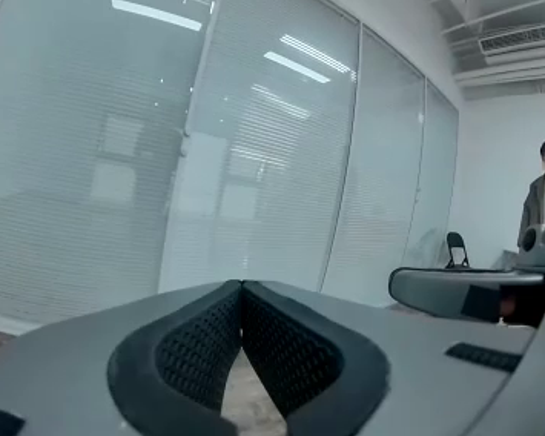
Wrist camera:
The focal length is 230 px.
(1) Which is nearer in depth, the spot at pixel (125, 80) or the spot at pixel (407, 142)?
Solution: the spot at pixel (125, 80)
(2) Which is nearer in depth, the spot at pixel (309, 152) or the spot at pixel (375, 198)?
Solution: the spot at pixel (309, 152)
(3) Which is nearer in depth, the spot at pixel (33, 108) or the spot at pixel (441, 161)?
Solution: the spot at pixel (33, 108)
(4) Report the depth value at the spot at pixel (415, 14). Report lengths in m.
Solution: 1.91 meters
